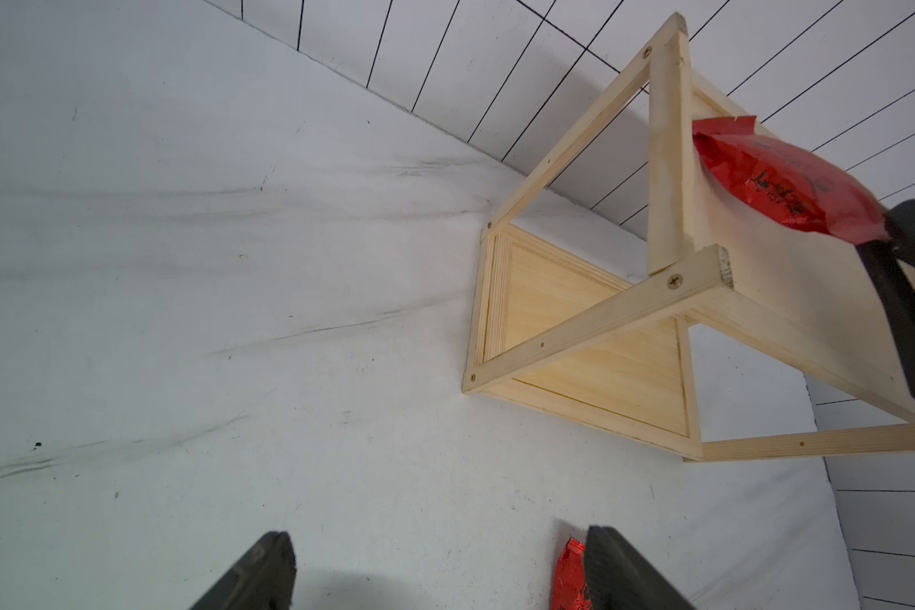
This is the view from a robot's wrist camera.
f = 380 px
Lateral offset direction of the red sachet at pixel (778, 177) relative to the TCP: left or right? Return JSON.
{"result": "right"}
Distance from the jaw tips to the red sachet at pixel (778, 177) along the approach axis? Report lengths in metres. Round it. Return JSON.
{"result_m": 0.15}
